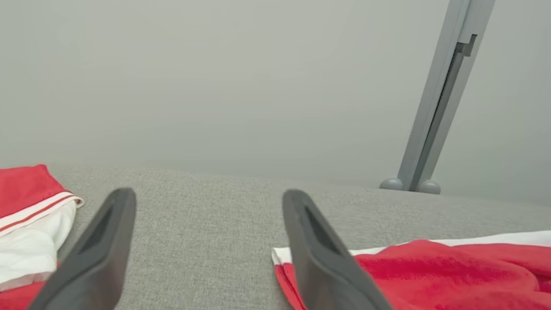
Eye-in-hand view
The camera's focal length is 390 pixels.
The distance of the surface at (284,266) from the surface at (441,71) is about fifty-two centimetres.
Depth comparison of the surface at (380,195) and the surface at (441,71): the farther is the surface at (441,71).
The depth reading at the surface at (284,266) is twenty-seven centimetres.
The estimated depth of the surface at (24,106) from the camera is sixty-eight centimetres.
